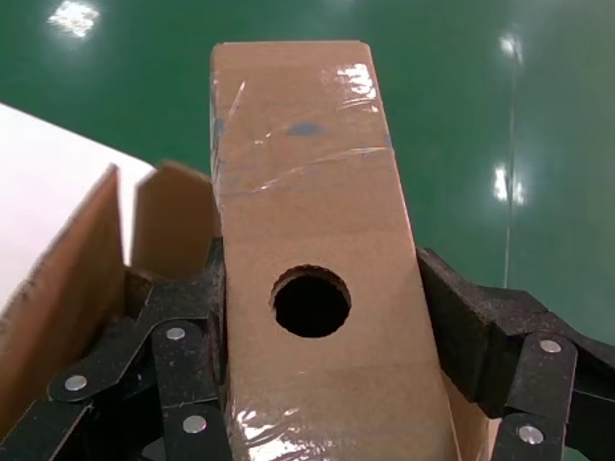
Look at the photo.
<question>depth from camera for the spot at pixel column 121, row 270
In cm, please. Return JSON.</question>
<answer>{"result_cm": 51.1}</answer>
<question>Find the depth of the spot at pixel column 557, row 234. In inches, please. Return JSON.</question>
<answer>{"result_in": 28.1}</answer>
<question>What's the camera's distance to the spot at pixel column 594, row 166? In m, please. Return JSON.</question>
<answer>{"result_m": 0.791}</answer>
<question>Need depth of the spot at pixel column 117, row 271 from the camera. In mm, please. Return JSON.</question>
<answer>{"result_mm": 507}</answer>
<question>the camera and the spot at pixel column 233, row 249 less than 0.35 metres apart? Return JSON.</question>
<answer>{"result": true}</answer>
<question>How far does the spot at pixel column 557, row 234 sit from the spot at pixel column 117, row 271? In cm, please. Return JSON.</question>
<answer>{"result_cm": 51.6}</answer>
